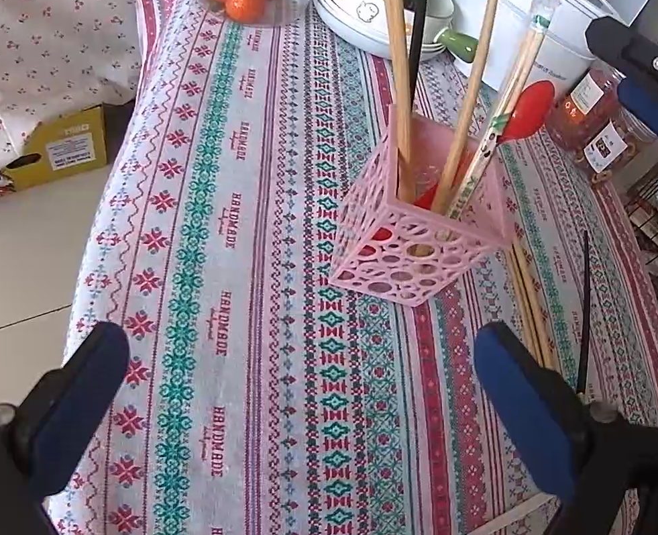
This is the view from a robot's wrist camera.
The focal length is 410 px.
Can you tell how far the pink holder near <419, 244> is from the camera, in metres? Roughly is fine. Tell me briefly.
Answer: The range from the camera to the pink holder near <419, 244> is 0.22 metres.
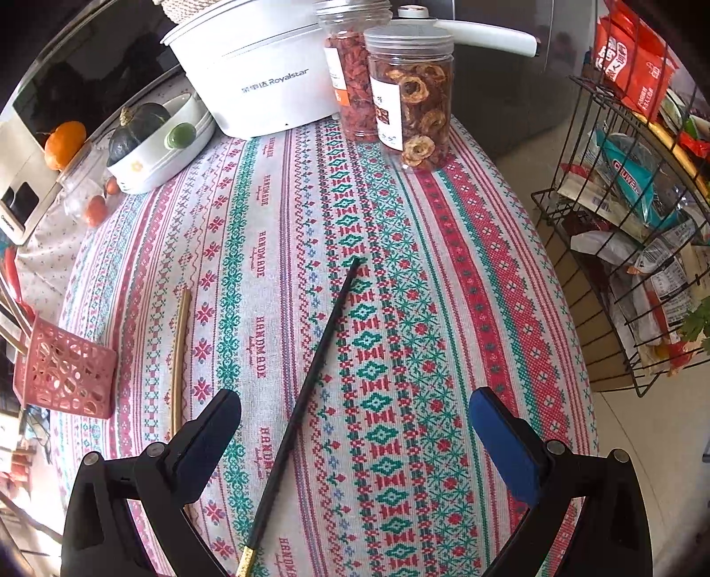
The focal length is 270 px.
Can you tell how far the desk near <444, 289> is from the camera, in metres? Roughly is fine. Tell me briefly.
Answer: The range from the camera to the desk near <444, 289> is 0.16 metres.
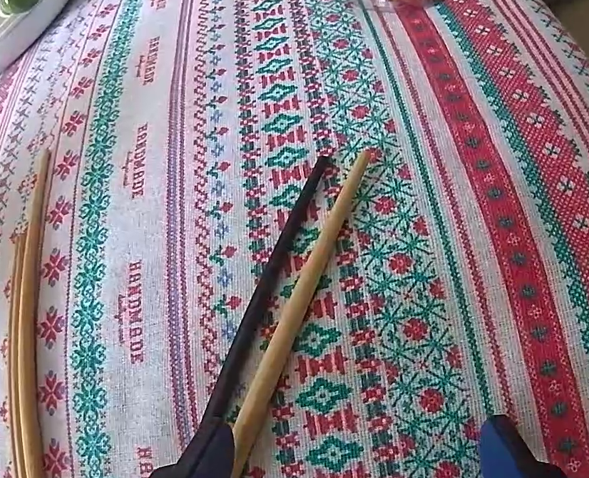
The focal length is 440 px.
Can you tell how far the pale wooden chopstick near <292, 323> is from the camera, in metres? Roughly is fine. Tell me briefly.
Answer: The range from the camera to the pale wooden chopstick near <292, 323> is 0.13 metres.
